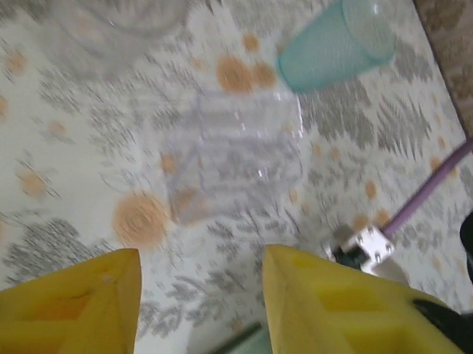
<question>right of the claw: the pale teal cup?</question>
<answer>yes</answer>
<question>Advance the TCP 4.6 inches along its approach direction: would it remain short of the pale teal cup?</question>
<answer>yes</answer>
